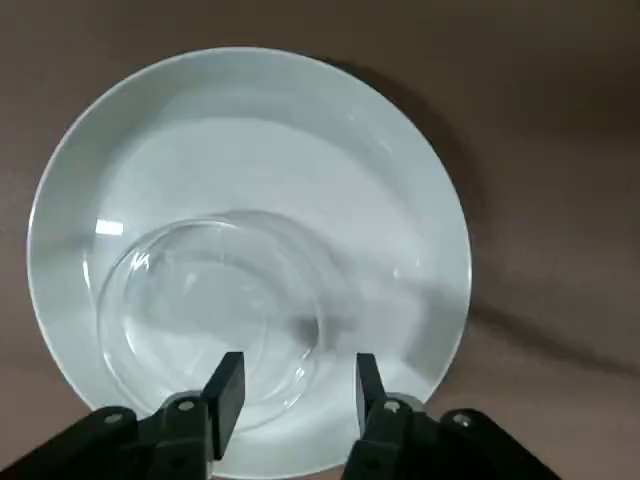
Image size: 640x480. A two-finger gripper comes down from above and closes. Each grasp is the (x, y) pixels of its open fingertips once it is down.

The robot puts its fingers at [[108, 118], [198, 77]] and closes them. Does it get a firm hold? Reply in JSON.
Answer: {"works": false, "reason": "too_narrow"}

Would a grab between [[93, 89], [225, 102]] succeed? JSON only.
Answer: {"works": false, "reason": "slips"}

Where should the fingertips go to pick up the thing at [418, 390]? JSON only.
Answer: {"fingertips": [[107, 75], [164, 144]]}

